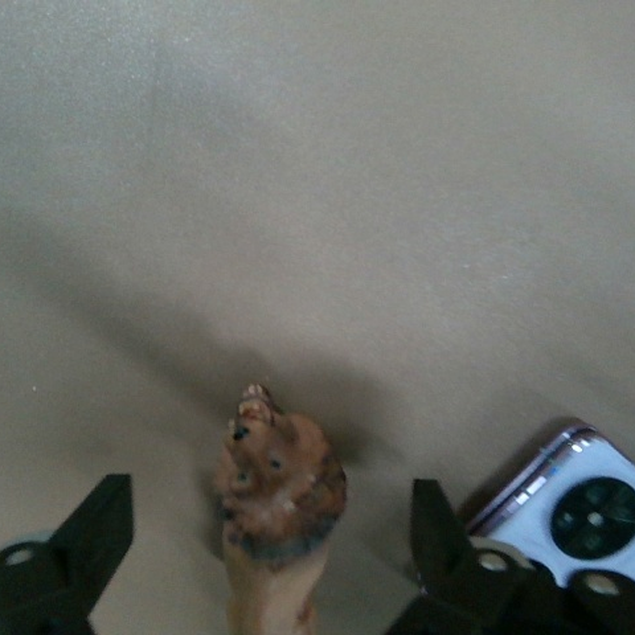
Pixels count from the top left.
The side of the gripper that the phone at x=580, y=508 is on is the right.
